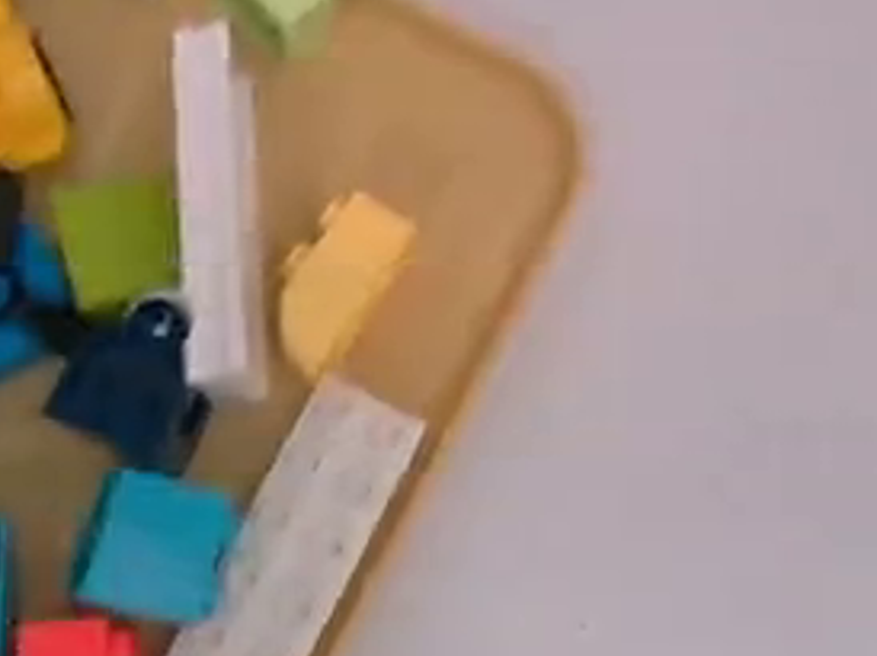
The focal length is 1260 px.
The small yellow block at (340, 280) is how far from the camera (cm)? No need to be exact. 33 cm
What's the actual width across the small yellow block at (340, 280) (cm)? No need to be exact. 3 cm
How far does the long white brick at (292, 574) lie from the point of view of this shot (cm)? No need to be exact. 32 cm
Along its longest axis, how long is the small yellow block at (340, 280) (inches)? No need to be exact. 2 in
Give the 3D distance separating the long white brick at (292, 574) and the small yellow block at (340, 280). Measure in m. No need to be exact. 0.08 m
